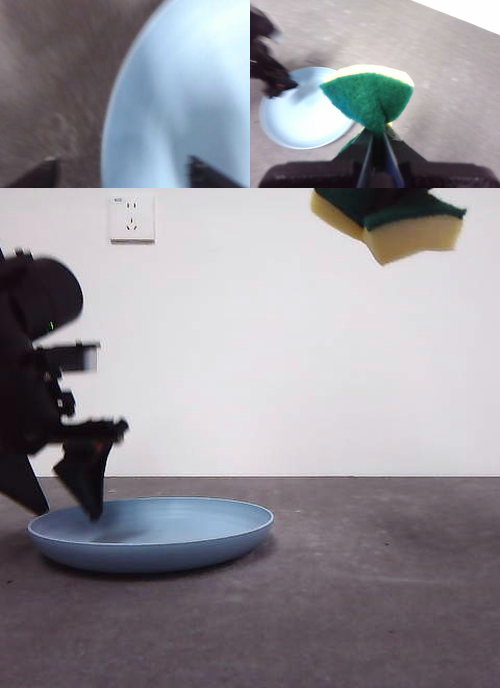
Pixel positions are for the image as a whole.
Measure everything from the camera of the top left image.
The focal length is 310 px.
Could you tell me the side and height adjustment to line the gripper up with the plate at (x=227, y=76)? (in mm) Leave out the unit. Use signs: + is left and up.
Answer: -52, +28
Question for the scene: gripper goes 80 mm ahead in its facing direction — is the plate at (x=227, y=76) still beyond it?
Answer: no
